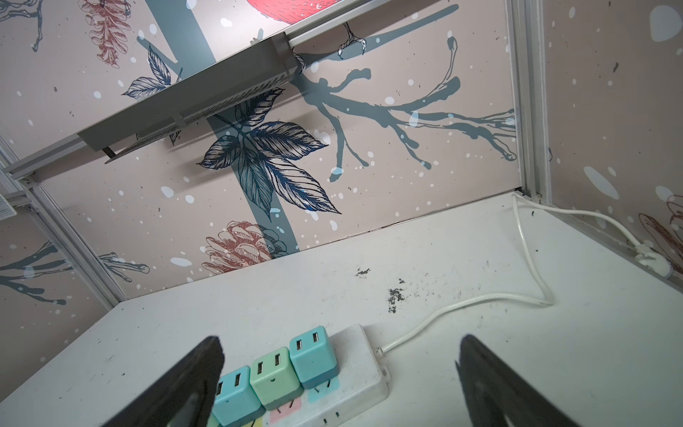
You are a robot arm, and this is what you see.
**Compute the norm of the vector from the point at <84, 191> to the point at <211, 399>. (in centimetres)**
The distance from the point at <84, 191> to the point at <211, 399> is 87.9 centimetres.

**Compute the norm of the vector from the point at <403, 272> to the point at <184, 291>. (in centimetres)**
The distance from the point at <403, 272> to the point at <184, 291> is 58.3 centimetres.

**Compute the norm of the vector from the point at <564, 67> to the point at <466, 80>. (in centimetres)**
The distance from the point at <564, 67> to the point at <466, 80> is 14.8 centimetres.

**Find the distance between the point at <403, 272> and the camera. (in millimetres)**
The point at <403, 272> is at a depth of 408 millimetres.

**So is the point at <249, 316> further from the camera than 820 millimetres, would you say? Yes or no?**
No

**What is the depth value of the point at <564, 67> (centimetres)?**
The z-distance from the camera to the point at <564, 67> is 37.8 centimetres.

